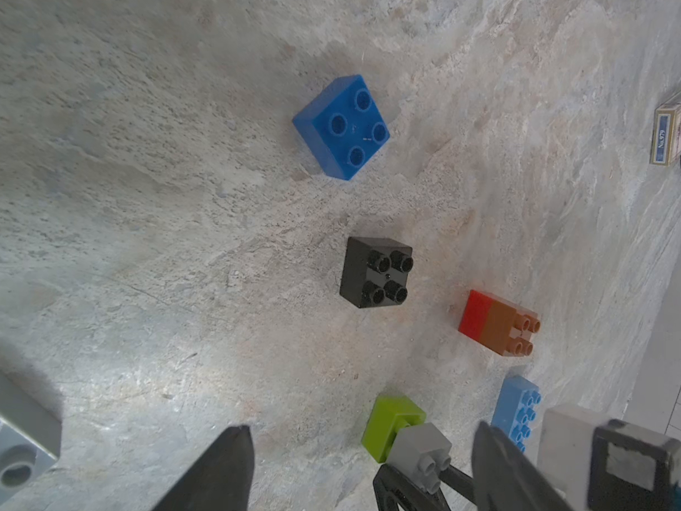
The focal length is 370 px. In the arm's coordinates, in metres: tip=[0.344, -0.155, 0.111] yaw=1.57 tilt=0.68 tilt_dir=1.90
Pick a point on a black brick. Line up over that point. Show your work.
Black brick: pixel (377, 272)
Going straight down, the gripper lands at: (236, 304)
Gap right in the image ~ 0.066 m
Gap up in the image ~ 0.004 m
Image right, in the arm's axes = (cos(yaw), sin(yaw)) = (cos(1.57), sin(1.57)) = (0.001, 1.000)
Image up, in the arm's axes = (-sin(yaw), cos(yaw)) = (-1.000, 0.001)
Move = gap right * image right + gap up * image up = 0.066 * (0.001, 1.000) + 0.004 * (-1.000, 0.001) = (-0.004, 0.066) m
Target = tip + move = (0.344, -0.155) + (-0.004, 0.066) = (0.340, -0.089) m
Distance to move = sqrt((-0.004)**2 + 0.066**2) = 0.066 m
Lined up before the move (within 0.02 m)? 0.066 >= 0.02, so no
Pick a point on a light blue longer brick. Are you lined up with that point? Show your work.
Light blue longer brick: pixel (515, 409)
Going straight down, the gripper lands at: (236, 304)
Gap right in the image ~ 0.224 m
Gap up in the image ~ -0.153 m
Image right, in the arm's axes = (cos(yaw), sin(yaw)) = (cos(1.57), sin(1.57)) = (0.001, 1.000)
Image up, in the arm's axes = (-sin(yaw), cos(yaw)) = (-1.000, 0.001)
Move = gap right * image right + gap up * image up = 0.224 * (0.001, 1.000) + (-0.153) * (-1.000, 0.001) = (0.153, 0.224) m
Target = tip + move = (0.344, -0.155) + (0.153, 0.224) = (0.497, 0.069) m
Distance to move = sqrt(0.153**2 + 0.224**2) = 0.271 m
Lined up (within 0.02 m)? 0.271 >= 0.02, so no
